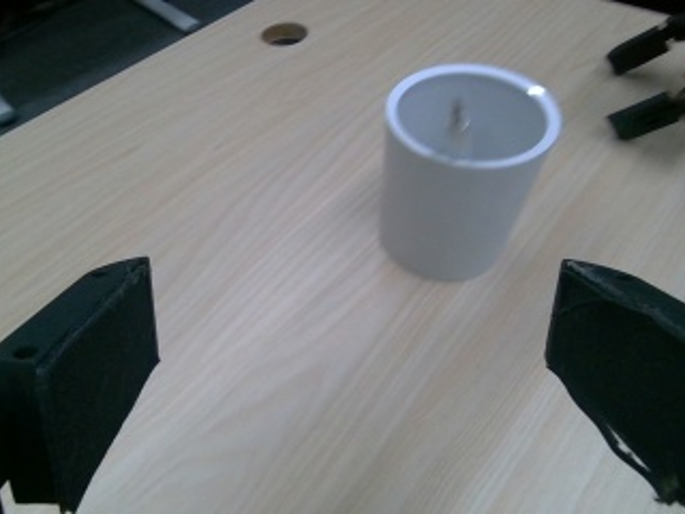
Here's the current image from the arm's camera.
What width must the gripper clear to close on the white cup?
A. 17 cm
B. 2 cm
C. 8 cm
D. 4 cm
C.
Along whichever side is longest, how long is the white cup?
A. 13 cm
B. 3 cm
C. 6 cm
A.
